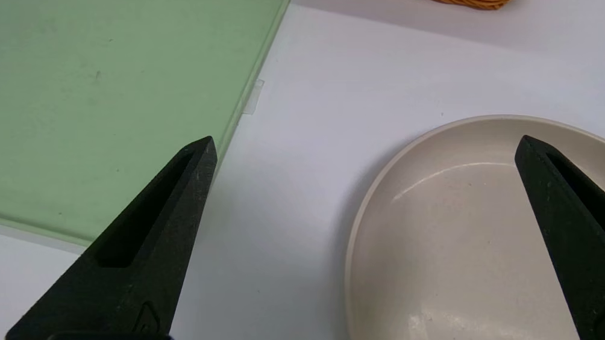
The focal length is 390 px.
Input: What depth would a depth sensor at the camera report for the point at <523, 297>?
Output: Estimated at 20.4 centimetres.
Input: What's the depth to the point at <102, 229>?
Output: Around 22.6 centimetres.
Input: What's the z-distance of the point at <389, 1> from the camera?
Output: 33.3 centimetres from the camera.
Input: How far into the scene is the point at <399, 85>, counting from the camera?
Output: Roughly 28.6 centimetres.
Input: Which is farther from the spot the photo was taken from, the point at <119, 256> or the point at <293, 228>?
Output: The more distant is the point at <293, 228>.
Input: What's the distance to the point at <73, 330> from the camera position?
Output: It's 6.7 centimetres away.
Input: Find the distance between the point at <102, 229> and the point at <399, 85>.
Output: Estimated: 21.5 centimetres.
